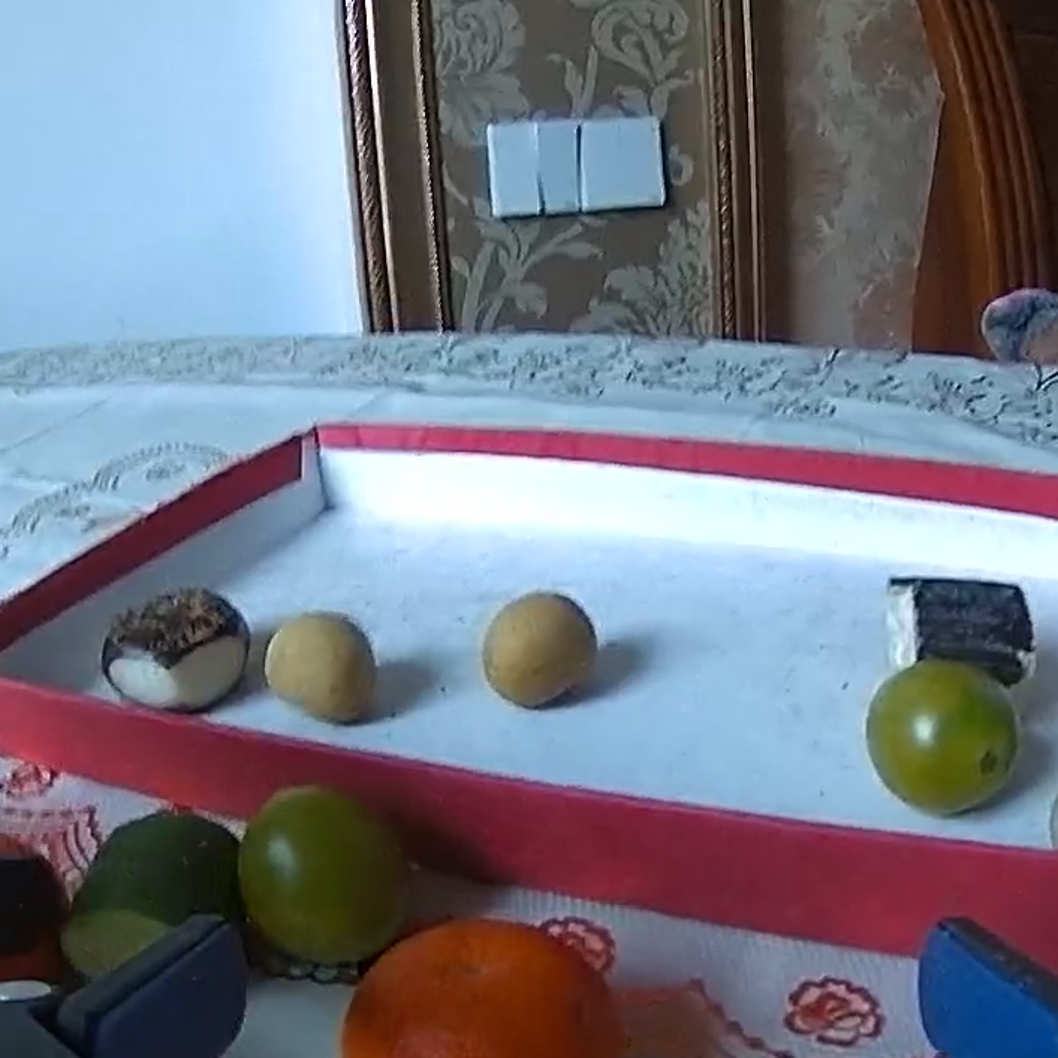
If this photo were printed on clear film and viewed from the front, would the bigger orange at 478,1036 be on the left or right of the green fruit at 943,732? Left
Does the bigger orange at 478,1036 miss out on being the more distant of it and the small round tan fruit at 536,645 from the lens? Yes
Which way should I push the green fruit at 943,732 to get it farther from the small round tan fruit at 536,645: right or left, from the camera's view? Right
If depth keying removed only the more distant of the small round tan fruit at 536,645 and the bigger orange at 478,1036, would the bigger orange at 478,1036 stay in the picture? Yes
